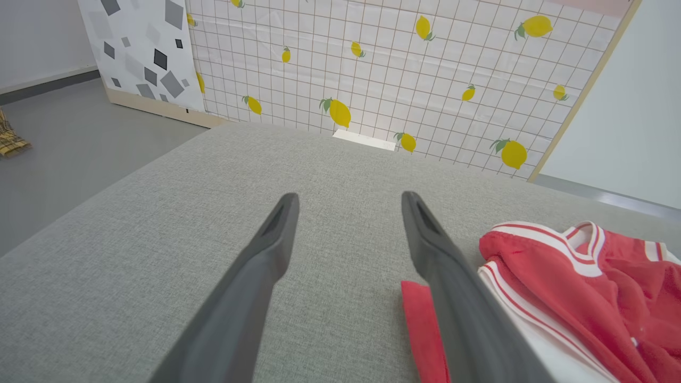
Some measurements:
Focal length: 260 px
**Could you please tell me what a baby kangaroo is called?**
A joey.

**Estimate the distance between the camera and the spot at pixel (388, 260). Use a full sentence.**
Measured from the camera, the spot at pixel (388, 260) is 22.1 cm away.

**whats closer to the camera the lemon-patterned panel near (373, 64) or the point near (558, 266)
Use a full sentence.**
The nearer to the camera, of the lemon-patterned panel near (373, 64) and the point near (558, 266), is the point near (558, 266).

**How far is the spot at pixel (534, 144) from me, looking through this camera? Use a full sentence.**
Along the camera's viewing axis, the spot at pixel (534, 144) is 78.6 cm out.

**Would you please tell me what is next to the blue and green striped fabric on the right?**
The fabric on the right is actually red and white rather than blue and green, and one of the gripper's fingers is next to it.

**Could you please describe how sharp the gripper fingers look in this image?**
The gripper fingers look soft and slightly out of focus.

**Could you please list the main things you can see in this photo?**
I can see two dark gripper fingers, a grey surface, red and white fabric, a panel with a lemon pattern, and part of a panel with grey and black squares.

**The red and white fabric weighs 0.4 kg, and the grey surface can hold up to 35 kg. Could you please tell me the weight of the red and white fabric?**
The red and white fabric weighs 0.4 kg.

